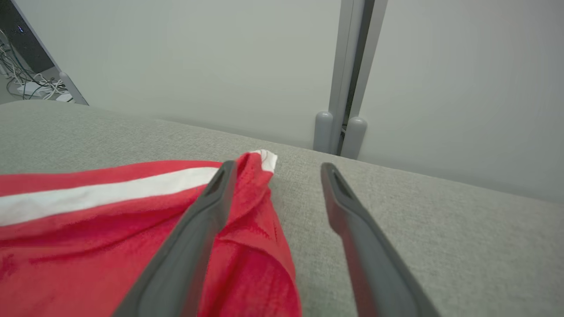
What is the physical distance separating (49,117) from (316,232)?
39.6 cm

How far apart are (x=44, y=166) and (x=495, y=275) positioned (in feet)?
1.30

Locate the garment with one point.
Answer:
(109, 229)

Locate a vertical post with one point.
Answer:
(343,88)

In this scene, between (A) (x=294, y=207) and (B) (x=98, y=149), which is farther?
(B) (x=98, y=149)

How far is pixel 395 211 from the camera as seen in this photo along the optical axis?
0.17m

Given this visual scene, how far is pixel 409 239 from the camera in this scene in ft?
0.50

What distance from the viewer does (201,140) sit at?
0.821ft

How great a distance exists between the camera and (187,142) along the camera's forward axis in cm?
24.6

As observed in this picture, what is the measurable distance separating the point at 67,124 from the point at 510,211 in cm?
49.7

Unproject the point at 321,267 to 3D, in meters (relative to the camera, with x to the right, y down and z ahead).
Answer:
(0.027, 0.073, 0.140)

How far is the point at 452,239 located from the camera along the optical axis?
0.15 m

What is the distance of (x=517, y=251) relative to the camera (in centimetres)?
14.5

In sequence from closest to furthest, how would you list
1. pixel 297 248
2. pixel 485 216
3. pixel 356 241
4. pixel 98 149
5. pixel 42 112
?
pixel 356 241
pixel 297 248
pixel 485 216
pixel 98 149
pixel 42 112

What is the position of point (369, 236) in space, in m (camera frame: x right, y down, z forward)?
(0.029, 0.026, 0.069)

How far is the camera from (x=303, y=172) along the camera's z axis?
20.8 cm

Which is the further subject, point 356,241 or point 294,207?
point 294,207

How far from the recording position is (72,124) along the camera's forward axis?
10.77 inches

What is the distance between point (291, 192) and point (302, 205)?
16 millimetres
